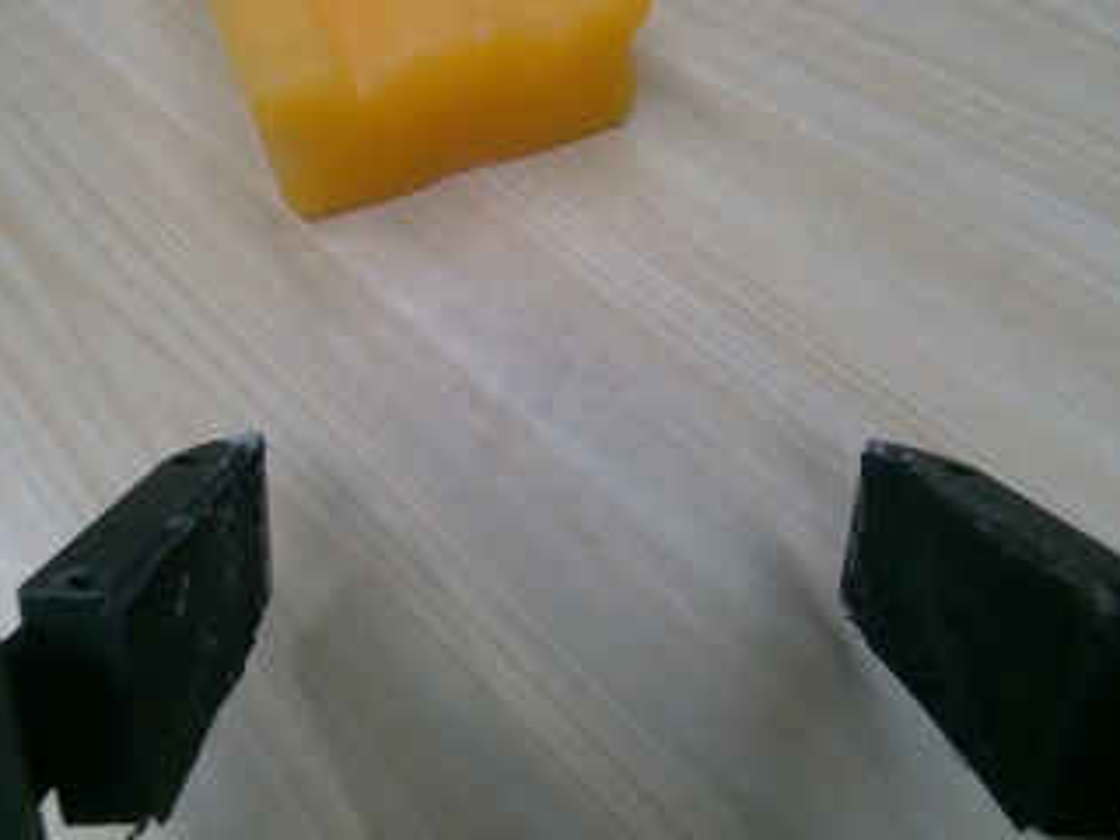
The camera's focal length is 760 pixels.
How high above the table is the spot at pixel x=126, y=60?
Relative to the table, the height of the spot at pixel x=126, y=60 is 0 cm.
